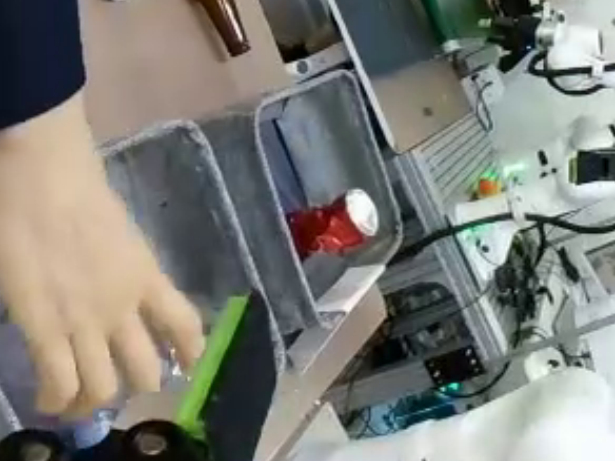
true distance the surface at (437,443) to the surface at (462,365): 125.3 centimetres
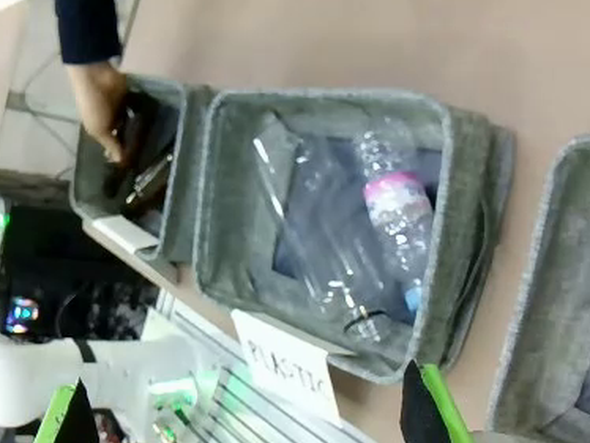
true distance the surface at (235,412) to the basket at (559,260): 62.1 centimetres
